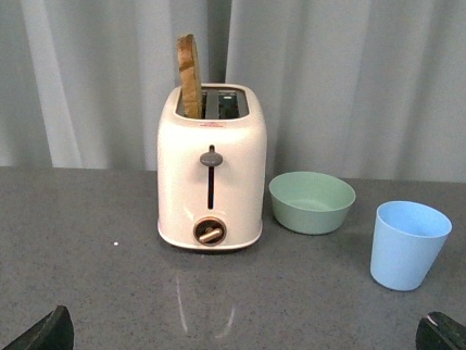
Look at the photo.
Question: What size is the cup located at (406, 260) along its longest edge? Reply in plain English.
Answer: The length of the cup located at (406, 260) is about 4.1 in.

